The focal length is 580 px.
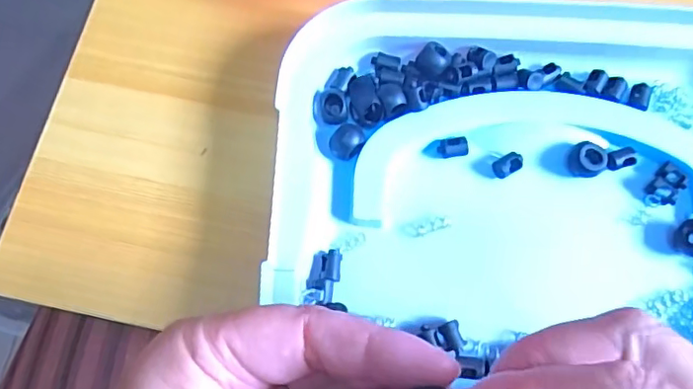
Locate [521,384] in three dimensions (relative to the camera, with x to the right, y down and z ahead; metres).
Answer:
(0.040, 0.044, 0.133)

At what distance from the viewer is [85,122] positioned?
307 mm

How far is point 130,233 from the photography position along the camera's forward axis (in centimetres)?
28.1

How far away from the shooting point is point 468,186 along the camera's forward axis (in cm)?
29.0

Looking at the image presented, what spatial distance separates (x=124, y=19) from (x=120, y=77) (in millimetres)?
40

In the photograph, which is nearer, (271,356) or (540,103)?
(271,356)

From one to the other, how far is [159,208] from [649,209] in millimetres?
242

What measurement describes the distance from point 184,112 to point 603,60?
22.7 centimetres

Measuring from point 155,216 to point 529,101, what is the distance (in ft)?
0.654

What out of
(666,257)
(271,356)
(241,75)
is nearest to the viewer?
(271,356)

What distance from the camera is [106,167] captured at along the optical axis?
29.6 centimetres

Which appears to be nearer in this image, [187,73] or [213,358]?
[213,358]

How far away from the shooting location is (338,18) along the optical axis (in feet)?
0.957

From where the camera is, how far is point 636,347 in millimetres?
144

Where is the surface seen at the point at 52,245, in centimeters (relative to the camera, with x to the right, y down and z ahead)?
(-14.2, 2.5, 27.9)

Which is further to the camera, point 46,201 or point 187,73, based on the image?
point 187,73

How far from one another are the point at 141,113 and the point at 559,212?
22.3 cm

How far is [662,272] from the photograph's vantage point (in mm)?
277

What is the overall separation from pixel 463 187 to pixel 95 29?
8.85 inches

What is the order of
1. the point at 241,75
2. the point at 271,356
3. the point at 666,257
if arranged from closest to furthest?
the point at 271,356 → the point at 666,257 → the point at 241,75

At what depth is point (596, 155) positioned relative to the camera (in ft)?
0.947

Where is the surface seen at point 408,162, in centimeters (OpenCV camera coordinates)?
(3.1, -1.6, 28.9)

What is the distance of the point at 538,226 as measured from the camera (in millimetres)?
287
